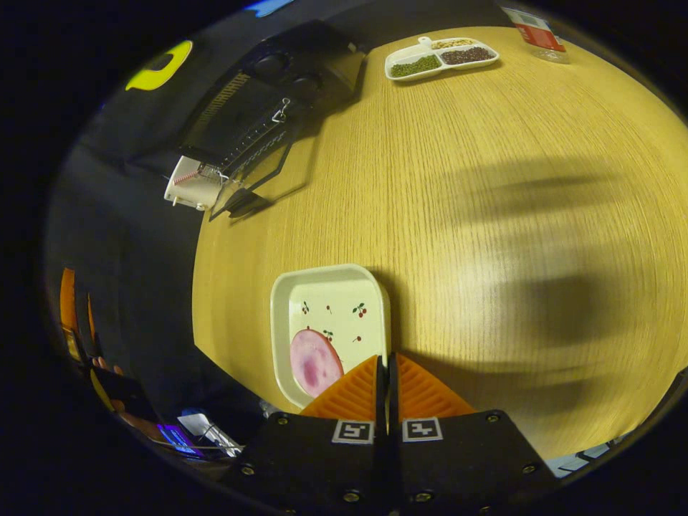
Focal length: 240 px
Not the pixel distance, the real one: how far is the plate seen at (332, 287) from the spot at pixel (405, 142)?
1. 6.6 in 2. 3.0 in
1
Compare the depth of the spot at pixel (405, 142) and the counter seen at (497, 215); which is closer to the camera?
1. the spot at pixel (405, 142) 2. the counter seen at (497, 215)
2
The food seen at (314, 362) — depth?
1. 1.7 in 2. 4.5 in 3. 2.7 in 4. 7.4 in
4
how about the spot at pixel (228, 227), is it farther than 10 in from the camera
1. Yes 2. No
1
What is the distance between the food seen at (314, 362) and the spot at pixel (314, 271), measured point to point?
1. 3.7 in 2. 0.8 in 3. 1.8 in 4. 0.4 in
1
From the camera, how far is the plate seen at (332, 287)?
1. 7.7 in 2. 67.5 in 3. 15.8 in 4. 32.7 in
1
